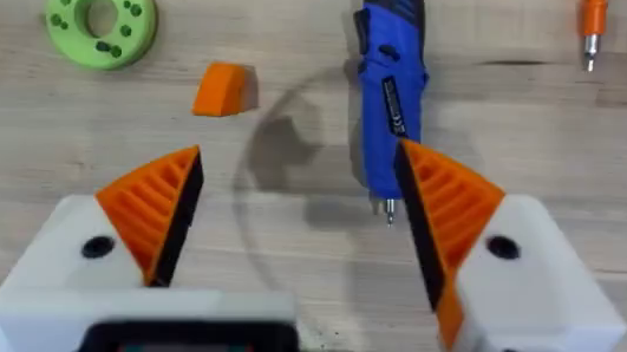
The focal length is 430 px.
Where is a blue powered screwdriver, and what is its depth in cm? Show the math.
Location: (391, 15)
Edge pixels: (360, 81), (426, 79)
Size in the image = √((426 - 360)² + (81 - 79)²) = 66 px
True size ≈ 5.0 cm
Depth = focal length × true size / size in the image = 430 × 5.0 / 66 = 32.6 cm
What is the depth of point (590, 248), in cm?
36.6
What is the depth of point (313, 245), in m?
0.38
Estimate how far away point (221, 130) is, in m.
0.38
